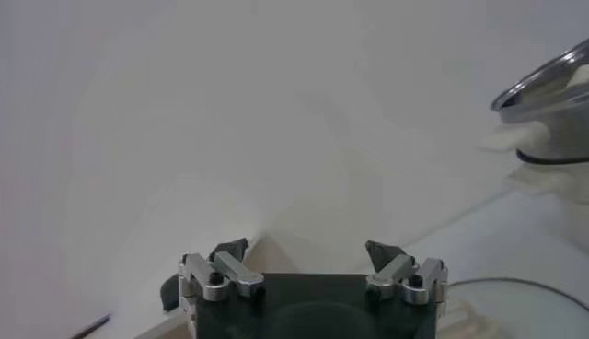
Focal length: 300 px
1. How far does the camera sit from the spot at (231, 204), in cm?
About 74.0 cm from the camera.
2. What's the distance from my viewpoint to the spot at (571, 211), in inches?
Close to 14.4 in.
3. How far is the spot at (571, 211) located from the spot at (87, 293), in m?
It comes to 1.115 m.
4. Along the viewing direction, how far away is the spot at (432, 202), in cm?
It's roughly 66.0 cm from the lens.
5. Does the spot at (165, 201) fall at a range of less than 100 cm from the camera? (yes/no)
yes
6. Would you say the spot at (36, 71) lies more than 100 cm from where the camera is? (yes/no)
no
